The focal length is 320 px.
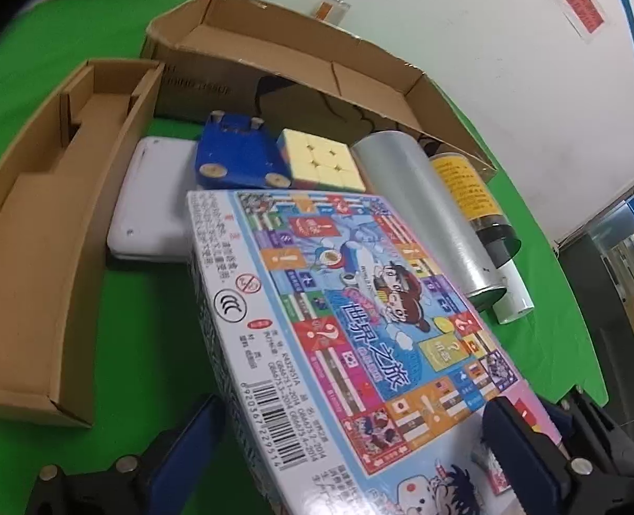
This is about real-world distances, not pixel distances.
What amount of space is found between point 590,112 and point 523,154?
0.453 meters

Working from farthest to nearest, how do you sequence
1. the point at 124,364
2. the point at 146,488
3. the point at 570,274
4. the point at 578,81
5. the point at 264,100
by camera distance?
the point at 570,274 → the point at 578,81 → the point at 264,100 → the point at 124,364 → the point at 146,488

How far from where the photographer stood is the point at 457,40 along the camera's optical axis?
0.867m

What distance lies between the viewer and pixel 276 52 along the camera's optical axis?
42.8 centimetres

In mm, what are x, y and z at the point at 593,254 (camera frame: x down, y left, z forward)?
(-106, -1930, 1658)

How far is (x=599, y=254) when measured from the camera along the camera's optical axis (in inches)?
63.31

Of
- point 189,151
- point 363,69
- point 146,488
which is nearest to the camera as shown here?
point 146,488

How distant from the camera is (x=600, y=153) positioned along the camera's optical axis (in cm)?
118.9

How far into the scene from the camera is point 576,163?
1270 millimetres

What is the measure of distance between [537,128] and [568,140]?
0.776 ft

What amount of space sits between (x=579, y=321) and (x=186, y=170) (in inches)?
23.42

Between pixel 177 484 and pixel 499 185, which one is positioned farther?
pixel 499 185

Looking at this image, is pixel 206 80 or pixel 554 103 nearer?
pixel 206 80

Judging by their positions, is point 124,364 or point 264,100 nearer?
point 124,364

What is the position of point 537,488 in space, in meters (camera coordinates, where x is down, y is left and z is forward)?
(0.058, -0.057, 0.052)

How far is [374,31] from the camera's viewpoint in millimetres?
870

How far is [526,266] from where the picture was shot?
1.329 feet

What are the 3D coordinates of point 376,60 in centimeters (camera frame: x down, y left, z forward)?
(-35.2, -9.3, 48.5)

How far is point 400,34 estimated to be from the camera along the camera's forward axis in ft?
2.860

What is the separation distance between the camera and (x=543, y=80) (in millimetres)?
935

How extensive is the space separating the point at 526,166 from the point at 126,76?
168.3 cm

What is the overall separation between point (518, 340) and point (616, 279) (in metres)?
2.139

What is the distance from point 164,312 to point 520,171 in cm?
170.1
